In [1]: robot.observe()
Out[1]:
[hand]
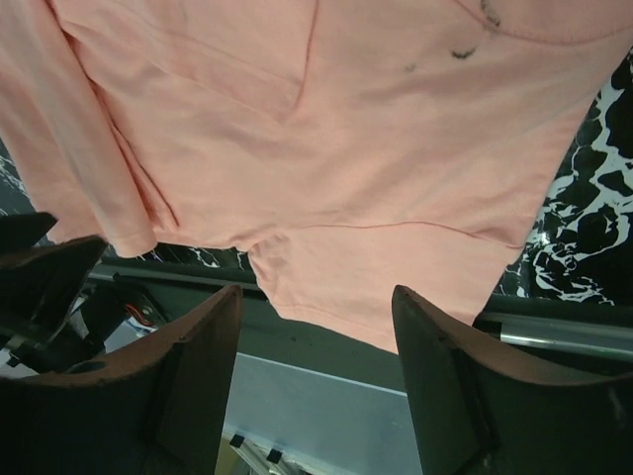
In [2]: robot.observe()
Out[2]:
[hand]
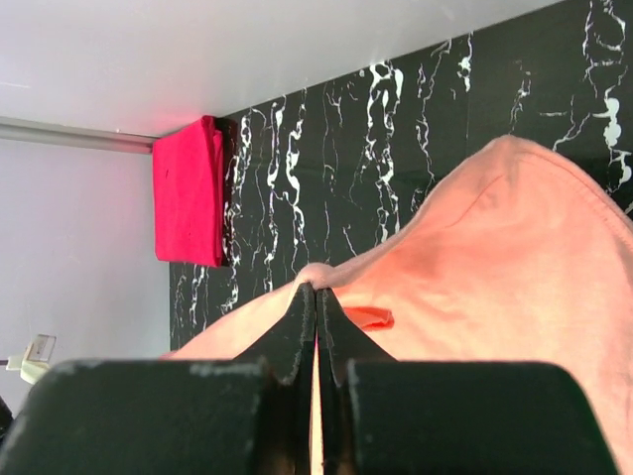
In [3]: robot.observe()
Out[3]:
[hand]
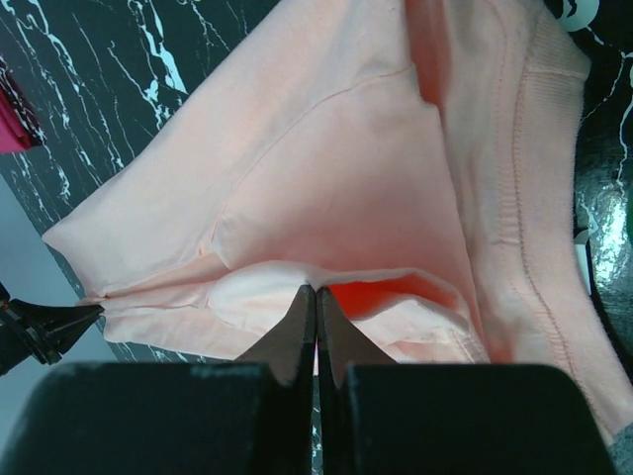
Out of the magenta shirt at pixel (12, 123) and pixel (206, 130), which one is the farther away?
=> magenta shirt at pixel (12, 123)
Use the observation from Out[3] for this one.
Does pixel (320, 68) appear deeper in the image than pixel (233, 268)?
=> No
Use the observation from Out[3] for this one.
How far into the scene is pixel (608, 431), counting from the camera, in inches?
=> 7.5
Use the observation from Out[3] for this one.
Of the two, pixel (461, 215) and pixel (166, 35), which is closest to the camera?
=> pixel (461, 215)
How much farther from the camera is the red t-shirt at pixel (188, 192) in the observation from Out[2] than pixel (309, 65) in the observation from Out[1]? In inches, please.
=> 16.4
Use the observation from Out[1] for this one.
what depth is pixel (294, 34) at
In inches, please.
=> 8.2
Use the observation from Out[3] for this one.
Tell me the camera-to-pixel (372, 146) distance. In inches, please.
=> 7.1
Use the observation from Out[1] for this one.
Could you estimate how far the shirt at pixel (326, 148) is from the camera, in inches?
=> 9.9
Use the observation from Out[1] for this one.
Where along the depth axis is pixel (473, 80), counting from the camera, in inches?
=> 7.4
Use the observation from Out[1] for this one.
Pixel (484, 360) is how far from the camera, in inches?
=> 3.0
